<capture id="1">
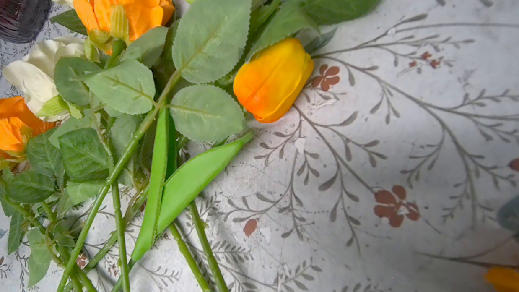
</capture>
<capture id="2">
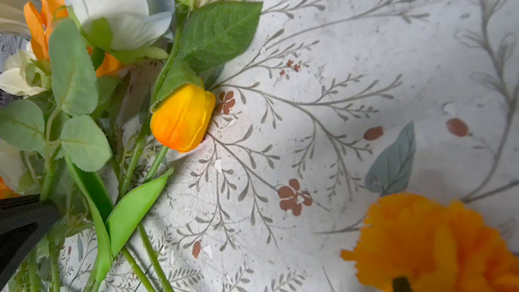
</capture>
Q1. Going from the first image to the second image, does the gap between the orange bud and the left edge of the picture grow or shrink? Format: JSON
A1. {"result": "shrink"}

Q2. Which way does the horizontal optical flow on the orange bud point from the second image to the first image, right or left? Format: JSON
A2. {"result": "right"}

